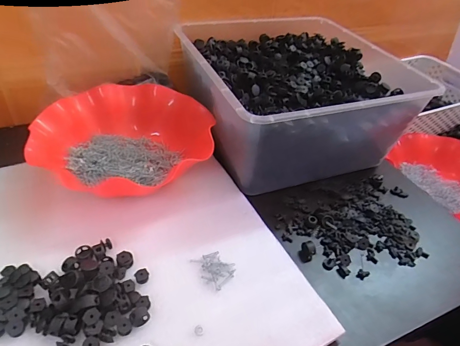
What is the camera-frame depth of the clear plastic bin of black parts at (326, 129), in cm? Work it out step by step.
Edges: (188, 88), (443, 88)
Physical size parallel to the image plane ≈ 40.0 cm
Size in pixels = 443 - 188 = 255 px
Focal length ≈ 340 px
Depth = focal length × physical size / size in pixels = 340 × 40.0 / 255 = 53.3 cm
